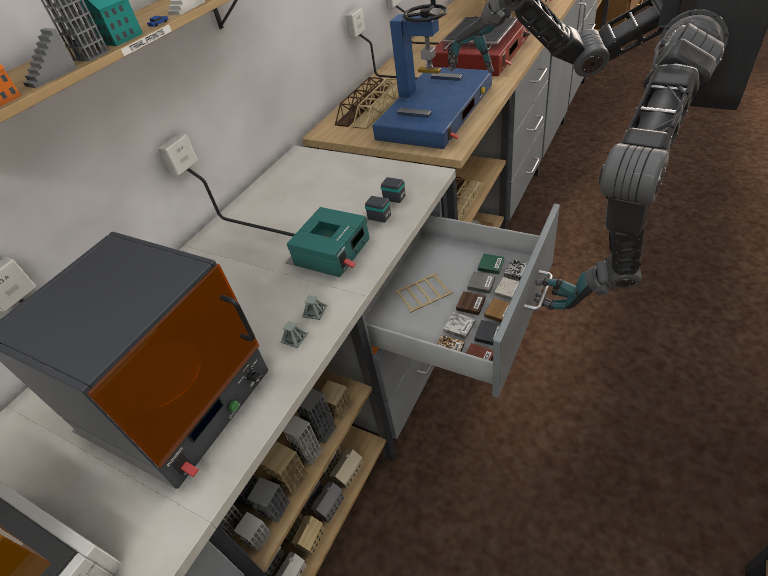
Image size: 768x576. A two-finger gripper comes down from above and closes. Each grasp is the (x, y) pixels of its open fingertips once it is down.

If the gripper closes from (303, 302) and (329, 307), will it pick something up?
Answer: Yes

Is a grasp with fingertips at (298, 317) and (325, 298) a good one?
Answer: Yes

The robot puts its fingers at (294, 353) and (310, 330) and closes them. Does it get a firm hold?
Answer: No

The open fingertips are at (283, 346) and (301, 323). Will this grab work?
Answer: Yes

